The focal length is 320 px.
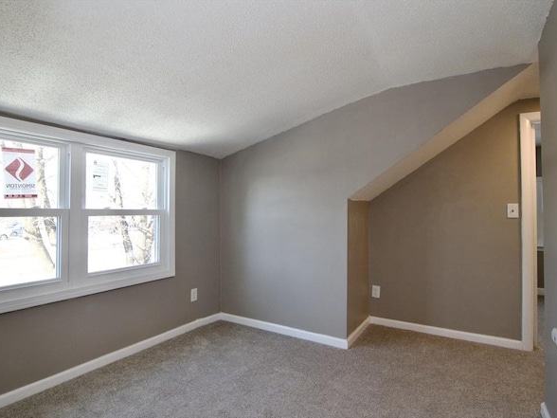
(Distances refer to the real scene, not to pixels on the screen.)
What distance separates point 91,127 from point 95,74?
754mm

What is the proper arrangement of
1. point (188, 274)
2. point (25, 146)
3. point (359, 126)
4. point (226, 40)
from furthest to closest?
point (188, 274) > point (359, 126) > point (25, 146) > point (226, 40)

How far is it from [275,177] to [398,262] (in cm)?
155

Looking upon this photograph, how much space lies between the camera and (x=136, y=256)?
2.90 meters

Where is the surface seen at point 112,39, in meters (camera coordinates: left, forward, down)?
(0.80, 1.54, -0.82)

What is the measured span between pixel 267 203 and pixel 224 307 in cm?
130

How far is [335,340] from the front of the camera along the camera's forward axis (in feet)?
9.25

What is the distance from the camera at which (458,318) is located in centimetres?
301

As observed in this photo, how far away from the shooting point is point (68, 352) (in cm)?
231

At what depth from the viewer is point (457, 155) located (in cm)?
300

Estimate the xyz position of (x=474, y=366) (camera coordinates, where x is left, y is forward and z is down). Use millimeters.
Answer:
(-1530, 2460, 1229)

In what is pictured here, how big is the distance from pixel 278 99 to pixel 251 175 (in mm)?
1086

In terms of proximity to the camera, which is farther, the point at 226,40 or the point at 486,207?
the point at 486,207

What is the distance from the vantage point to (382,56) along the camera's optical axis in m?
2.04

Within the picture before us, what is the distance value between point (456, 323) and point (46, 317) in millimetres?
3421

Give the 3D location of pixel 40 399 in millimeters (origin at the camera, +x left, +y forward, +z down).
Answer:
(1529, 2056, 1223)

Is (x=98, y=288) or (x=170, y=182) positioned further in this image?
(x=170, y=182)

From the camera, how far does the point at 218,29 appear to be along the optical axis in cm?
159

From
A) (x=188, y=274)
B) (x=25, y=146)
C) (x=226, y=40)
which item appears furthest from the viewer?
(x=188, y=274)

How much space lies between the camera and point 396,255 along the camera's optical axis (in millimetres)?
3290

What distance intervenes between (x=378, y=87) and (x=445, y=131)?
631 millimetres

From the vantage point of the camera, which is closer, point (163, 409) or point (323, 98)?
point (163, 409)

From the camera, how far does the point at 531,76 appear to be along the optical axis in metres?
2.28
